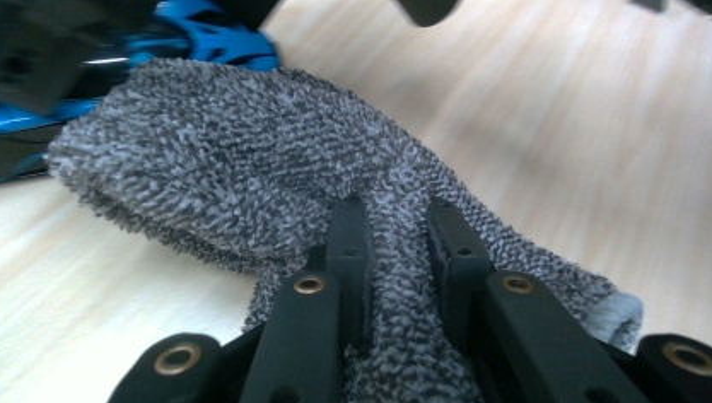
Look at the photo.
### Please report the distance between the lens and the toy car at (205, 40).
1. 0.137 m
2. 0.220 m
1

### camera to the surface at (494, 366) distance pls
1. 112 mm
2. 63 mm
2

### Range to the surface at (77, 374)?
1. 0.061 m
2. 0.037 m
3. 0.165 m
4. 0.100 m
4

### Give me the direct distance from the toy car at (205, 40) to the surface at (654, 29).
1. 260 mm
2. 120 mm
1

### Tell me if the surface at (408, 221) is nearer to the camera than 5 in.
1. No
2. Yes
2

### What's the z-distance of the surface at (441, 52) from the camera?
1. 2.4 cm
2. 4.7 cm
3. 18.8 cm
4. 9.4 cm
3

